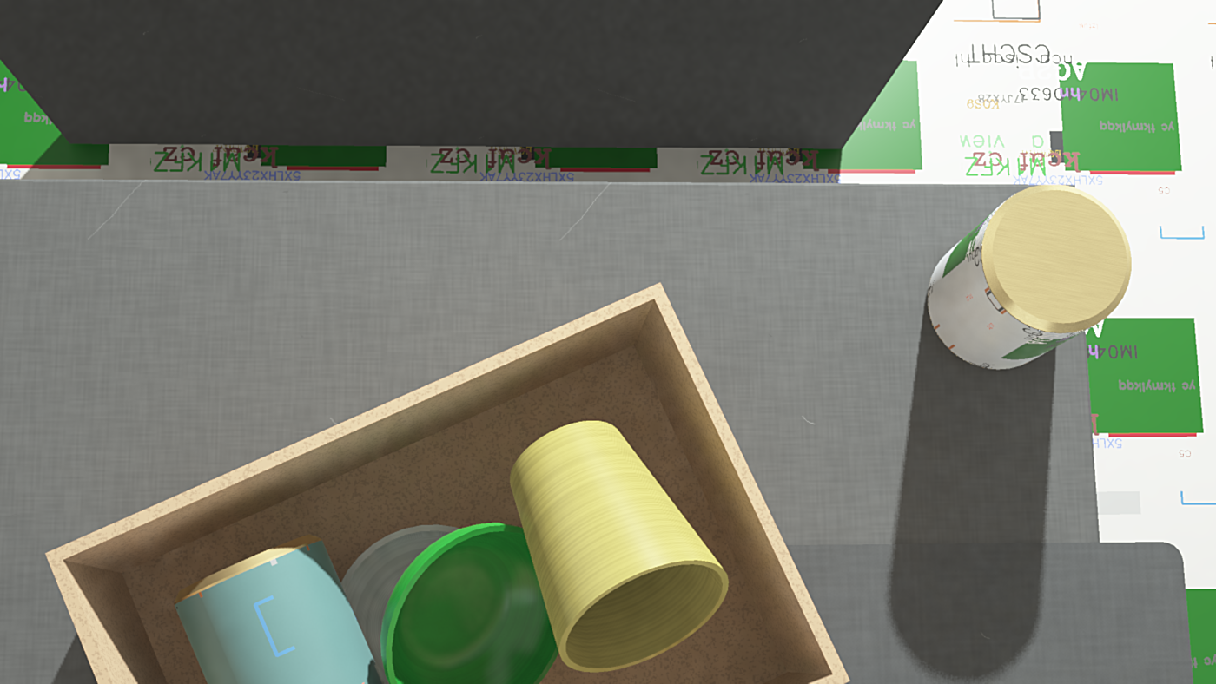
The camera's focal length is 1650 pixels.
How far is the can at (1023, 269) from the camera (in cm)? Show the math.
Real span ~ 7.1 cm
Edge pixels: (992, 212), (1063, 341)
Span in the image = sqrt((1063 - 992)**2 + (341 - 212)**2) = 147 px
Distance = focal length * real span / span in the image = 1650 * 7.1 / 147 = 79.7 cm
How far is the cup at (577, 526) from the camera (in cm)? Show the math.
Real span ~ 11.4 cm
Edge pixels: (522, 453), (668, 648)
Span in the image = sqrt((668 - 522)**2 + (648 - 453)**2) = 244 px
Distance = focal length * real span / span in the image = 1650 * 11.4 / 244 = 77.1 cm
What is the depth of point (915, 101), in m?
1.594
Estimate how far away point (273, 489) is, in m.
0.798
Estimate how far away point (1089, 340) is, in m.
1.560
